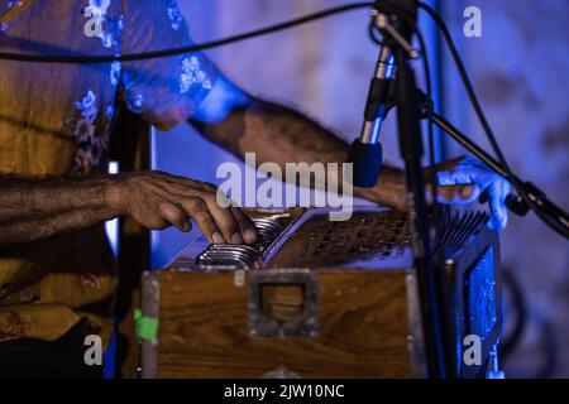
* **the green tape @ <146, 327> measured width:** 0.03 metres
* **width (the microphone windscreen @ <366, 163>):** 0.04 metres
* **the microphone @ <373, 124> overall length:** 0.17 metres
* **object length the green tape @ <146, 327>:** 0.04 metres
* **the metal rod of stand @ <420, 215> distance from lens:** 1.59 metres
